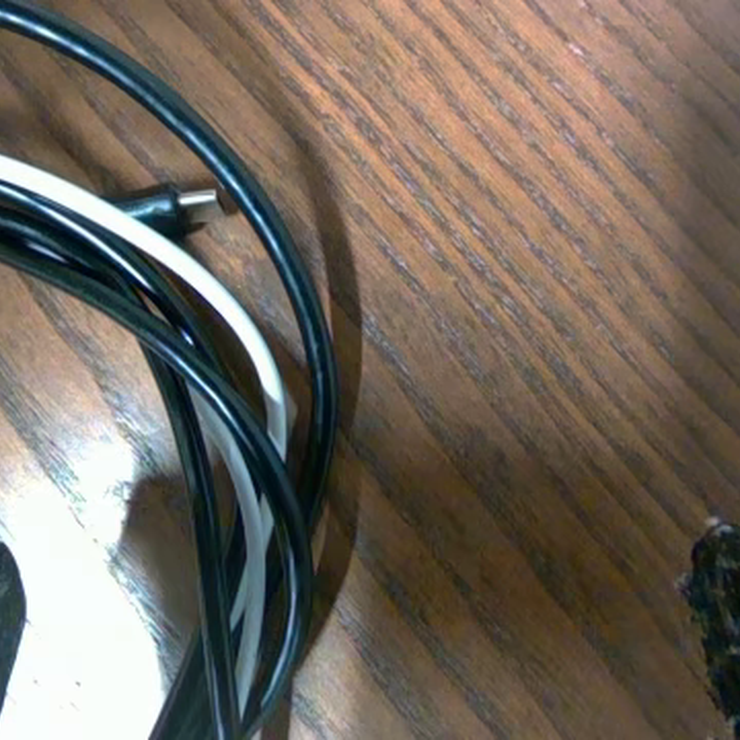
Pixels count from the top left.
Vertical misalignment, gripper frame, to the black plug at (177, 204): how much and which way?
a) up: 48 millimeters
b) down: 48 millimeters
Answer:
a
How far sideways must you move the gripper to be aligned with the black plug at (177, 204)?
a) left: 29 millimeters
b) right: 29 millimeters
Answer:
a
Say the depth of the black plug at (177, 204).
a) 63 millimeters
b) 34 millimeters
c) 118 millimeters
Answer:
c
